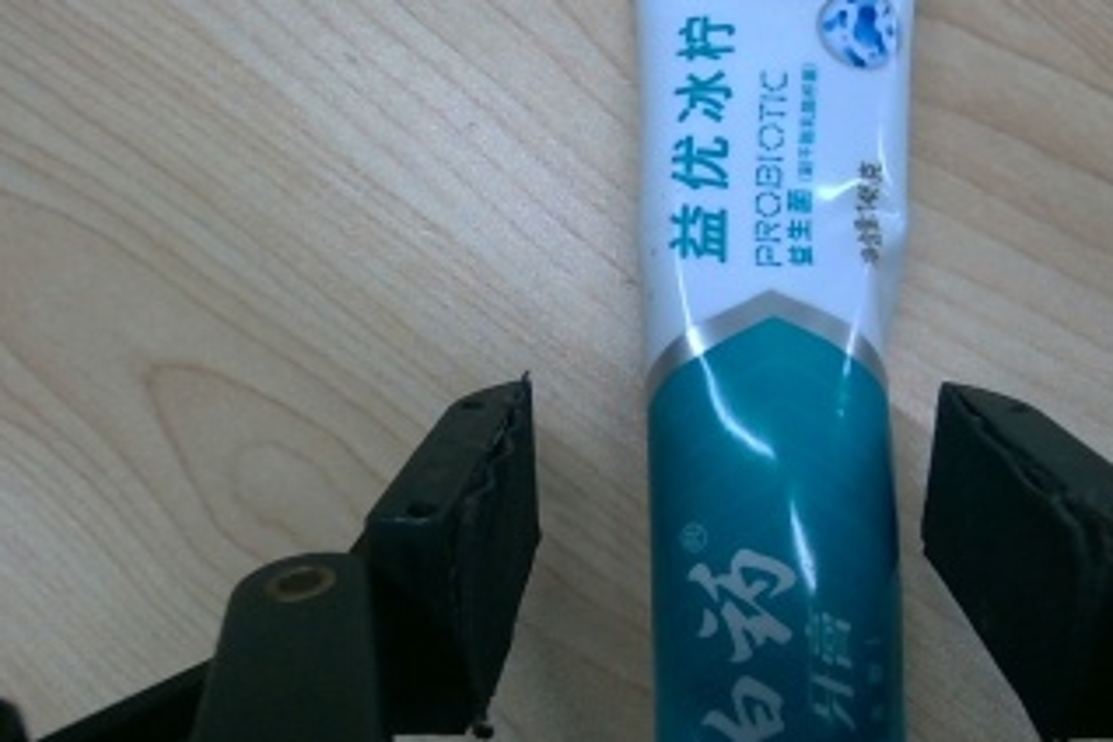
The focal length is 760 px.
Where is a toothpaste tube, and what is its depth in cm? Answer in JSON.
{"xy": [775, 404], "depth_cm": 9.6}
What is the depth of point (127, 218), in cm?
12.2
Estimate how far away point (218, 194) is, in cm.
12.2
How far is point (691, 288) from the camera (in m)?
0.101
